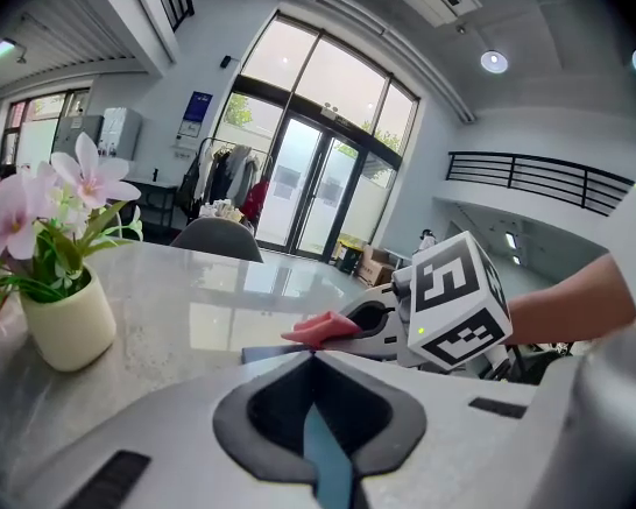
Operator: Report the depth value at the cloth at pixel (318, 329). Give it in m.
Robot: The depth is 0.19m.
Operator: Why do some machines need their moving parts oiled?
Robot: Oil reduces friction between the moving parts, so they wear less and run more smoothly.
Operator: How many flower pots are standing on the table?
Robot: There is one flower pot on the table.
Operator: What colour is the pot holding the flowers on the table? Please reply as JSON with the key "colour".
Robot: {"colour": "cream"}
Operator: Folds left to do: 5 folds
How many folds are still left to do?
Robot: 5 folds
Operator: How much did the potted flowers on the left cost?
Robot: Can't tell from the photo.
